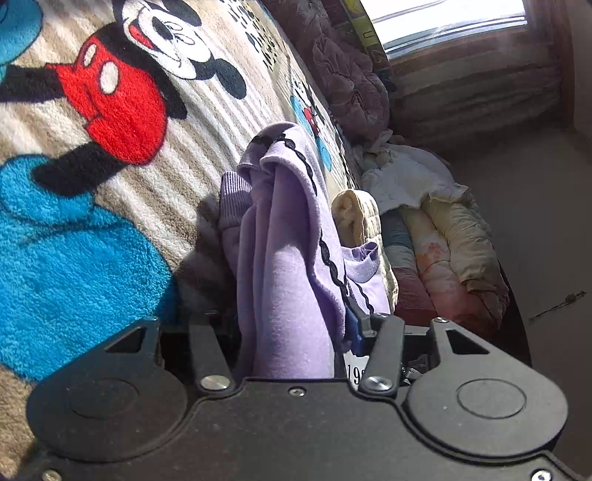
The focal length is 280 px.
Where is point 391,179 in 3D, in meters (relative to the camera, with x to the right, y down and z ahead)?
(0.371, -0.234, 1.031)

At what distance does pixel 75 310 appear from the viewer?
0.072 m

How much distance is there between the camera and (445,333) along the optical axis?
79mm

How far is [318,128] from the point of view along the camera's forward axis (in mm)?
629

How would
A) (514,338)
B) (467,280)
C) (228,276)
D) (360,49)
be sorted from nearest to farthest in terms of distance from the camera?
(228,276)
(467,280)
(514,338)
(360,49)

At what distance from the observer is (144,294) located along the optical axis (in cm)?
10.5

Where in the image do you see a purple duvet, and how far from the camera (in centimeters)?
[344, 74], 116.0 centimeters

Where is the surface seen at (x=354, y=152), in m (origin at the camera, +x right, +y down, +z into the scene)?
(0.262, -0.398, 1.222)

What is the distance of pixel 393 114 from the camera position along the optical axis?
1536 millimetres

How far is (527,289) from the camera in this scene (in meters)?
1.030

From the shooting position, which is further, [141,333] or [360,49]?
[360,49]

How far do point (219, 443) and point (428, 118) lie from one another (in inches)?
74.51

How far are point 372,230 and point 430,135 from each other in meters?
1.495

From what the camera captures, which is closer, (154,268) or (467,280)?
(154,268)

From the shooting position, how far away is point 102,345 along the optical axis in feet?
0.217

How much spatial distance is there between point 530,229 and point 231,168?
1688mm

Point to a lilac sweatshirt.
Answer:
[285, 259]

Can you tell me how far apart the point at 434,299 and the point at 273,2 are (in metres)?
1.210

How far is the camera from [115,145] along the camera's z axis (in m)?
0.110

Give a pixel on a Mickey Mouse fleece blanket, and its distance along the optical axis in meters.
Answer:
[93, 148], 0.096 meters
